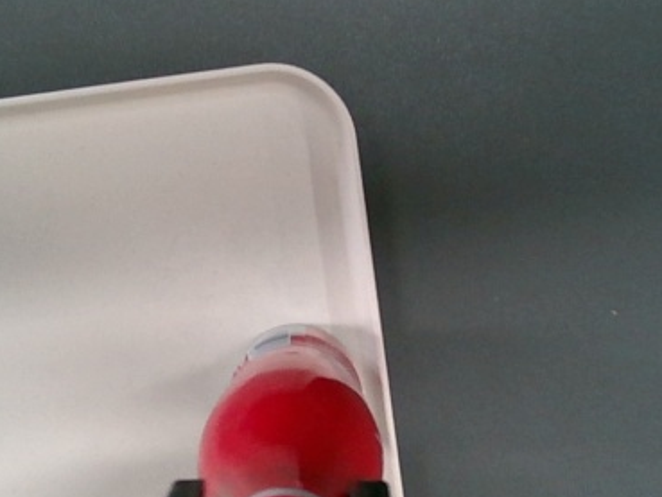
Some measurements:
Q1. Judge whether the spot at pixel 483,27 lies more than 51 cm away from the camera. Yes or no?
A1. no

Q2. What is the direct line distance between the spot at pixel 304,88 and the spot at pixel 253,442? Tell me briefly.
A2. I'd say 17.5 cm.

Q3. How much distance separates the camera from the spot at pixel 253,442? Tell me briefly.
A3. 15.5 cm.

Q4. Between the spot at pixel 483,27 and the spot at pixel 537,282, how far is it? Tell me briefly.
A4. 11.2 cm

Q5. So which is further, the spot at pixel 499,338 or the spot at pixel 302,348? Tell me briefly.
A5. The spot at pixel 499,338 is the farther one.

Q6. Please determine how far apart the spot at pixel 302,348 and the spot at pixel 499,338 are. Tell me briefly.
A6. Around 12.0 cm, point to point.

